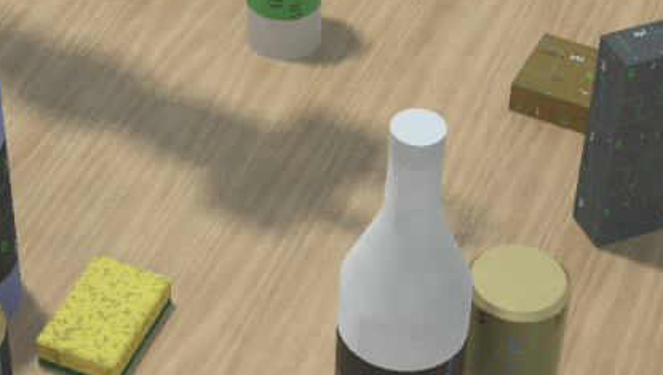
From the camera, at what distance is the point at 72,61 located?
152.4 centimetres

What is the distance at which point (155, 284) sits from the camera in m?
1.314

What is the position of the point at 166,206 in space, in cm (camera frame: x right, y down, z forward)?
(-12.0, 1.4, 140.6)

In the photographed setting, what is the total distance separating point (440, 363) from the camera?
3.618ft

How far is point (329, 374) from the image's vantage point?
129.4 cm

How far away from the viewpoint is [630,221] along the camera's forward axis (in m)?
1.384

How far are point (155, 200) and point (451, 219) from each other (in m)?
0.216

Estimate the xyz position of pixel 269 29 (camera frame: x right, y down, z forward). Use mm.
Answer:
(-49, -124, 1515)

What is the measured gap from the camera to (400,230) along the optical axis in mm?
1055

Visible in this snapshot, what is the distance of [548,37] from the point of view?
152.0cm

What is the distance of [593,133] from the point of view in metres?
1.345
